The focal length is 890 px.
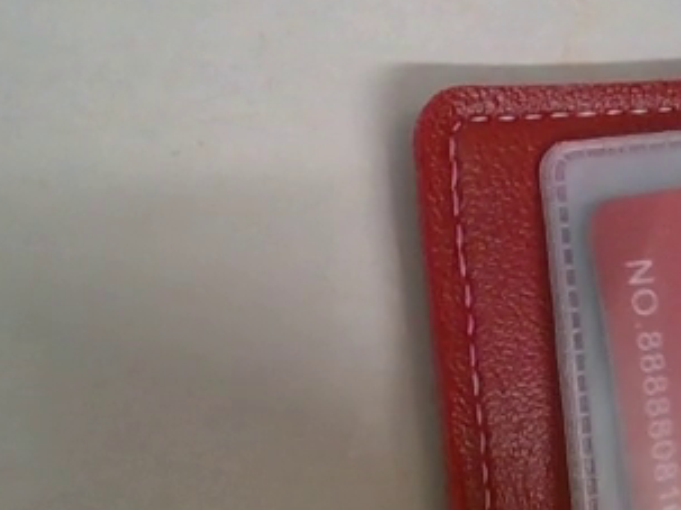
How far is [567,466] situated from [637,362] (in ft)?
0.041

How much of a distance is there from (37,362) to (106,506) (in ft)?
0.049

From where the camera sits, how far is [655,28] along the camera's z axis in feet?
0.315

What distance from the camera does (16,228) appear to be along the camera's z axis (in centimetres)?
8.5

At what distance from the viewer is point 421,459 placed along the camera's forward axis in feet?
0.296

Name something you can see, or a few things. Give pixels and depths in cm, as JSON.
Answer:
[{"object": "card holder", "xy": [482, 387], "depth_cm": 8.6}]

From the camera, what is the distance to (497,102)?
0.287 ft

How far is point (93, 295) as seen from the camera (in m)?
0.085

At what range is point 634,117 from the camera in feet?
0.291

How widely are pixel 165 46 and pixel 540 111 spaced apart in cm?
3.6

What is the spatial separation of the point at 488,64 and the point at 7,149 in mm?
47

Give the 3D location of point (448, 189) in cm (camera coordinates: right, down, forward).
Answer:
(1.1, -0.6, 8.6)

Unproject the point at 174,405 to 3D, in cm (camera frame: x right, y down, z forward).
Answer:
(-1.6, 1.5, 8.6)

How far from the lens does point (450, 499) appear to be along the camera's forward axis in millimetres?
87

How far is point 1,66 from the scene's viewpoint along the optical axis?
0.085 meters
